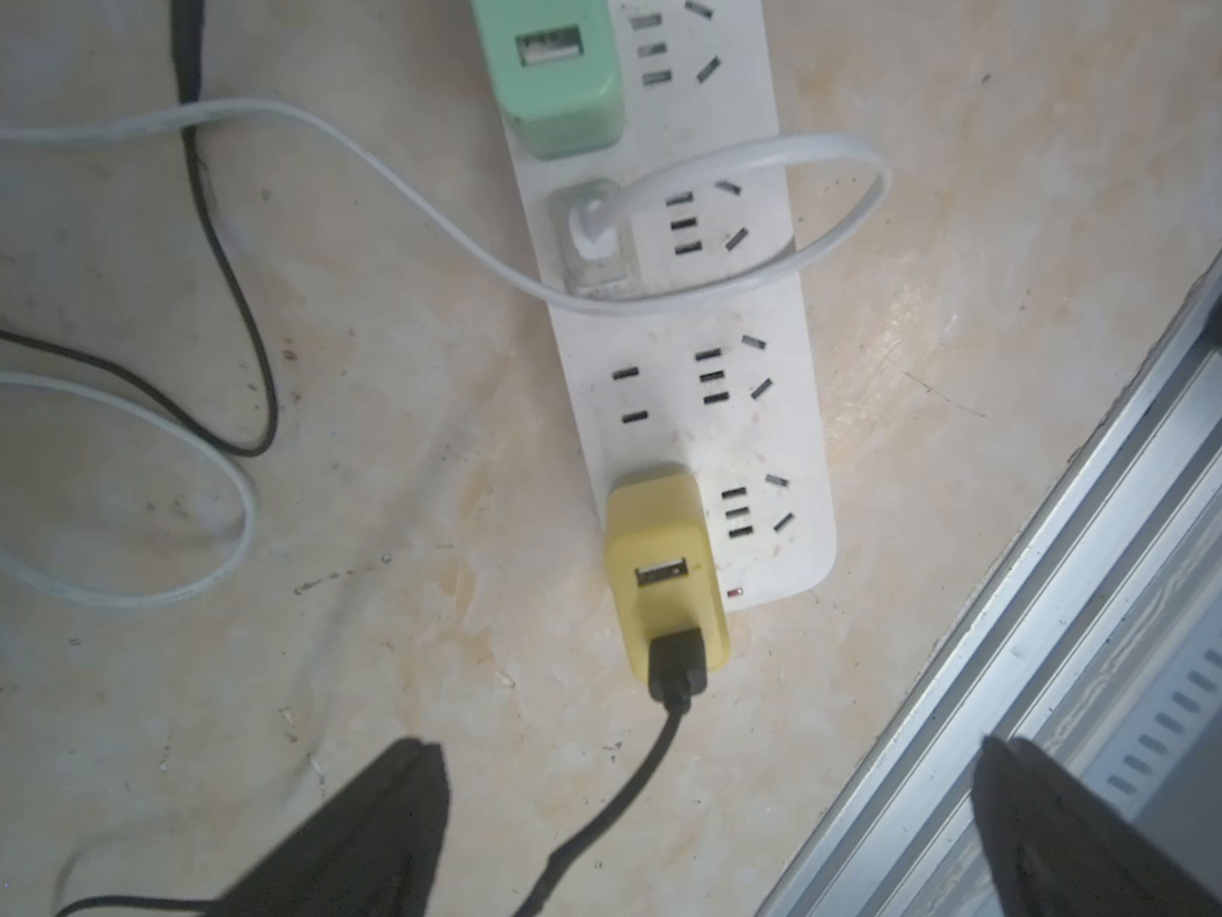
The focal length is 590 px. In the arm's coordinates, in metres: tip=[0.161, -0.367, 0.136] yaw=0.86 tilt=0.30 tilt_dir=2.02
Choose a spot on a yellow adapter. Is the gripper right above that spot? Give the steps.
Yellow adapter: pixel (665, 564)
Where the gripper would land: (653, 569)
Gap right in the picture ~ 0.003 m
Gap up in the picture ~ 0.001 m
Picture right, in the arm's axes = (cos(yaw), sin(yaw)) = (cos(0.86), sin(0.86)) = (0.652, 0.758)
Picture up, in the arm's axes = (-sin(yaw), cos(yaw)) = (-0.758, 0.652)
Move = gap right * picture right + gap up * picture up = 0.003 * (0.652, 0.758) + 0.001 * (-0.758, 0.652) = (0.001, 0.003) m
Goal = tip + move = (0.161, -0.367) + (0.001, 0.003) = (0.162, -0.364) m
Distance to move = sqrt(0.001**2 + 0.003**2) = 0.003 m
Lined up (within 0.02 m)? 0.003 < 0.02, so yes
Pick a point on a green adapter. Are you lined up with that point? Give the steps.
Green adapter: pixel (552, 25)
Where the gripper would land: (653, 569)
Gap right in the picture ~ -0.020 m
Gap up in the picture ~ 0.112 m
Picture right, in the arm's axes = (cos(yaw), sin(yaw)) = (cos(0.86), sin(0.86)) = (0.652, 0.758)
Picture up, in the arm's axes = (-sin(yaw), cos(yaw)) = (-0.758, 0.652)
Move = gap right * picture right + gap up * picture up = -0.020 * (0.652, 0.758) + 0.112 * (-0.758, 0.652) = (-0.098, 0.058) m
Goal = tip + move = (0.161, -0.367) + (-0.098, 0.058) = (0.063, -0.309) m
Distance to move = sqrt((-0.098)**2 + 0.058**2) = 0.114 m
Lined up (within 0.02 m)? 0.114 >= 0.02, so no
